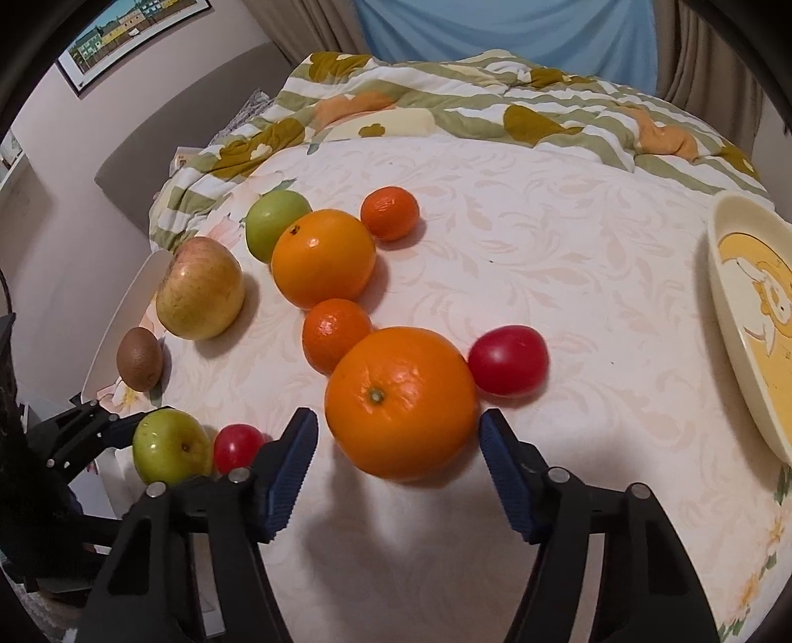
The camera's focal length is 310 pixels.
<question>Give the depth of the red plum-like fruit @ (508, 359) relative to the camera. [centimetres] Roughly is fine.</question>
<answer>11 centimetres</answer>
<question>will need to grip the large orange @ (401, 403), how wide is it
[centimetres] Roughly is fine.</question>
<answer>5 centimetres</answer>
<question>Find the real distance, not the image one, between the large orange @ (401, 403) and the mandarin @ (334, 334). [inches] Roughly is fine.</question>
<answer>2 inches</answer>
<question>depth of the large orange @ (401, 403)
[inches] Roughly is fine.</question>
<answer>4 inches</answer>
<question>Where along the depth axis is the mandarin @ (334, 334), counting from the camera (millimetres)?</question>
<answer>129 millimetres</answer>
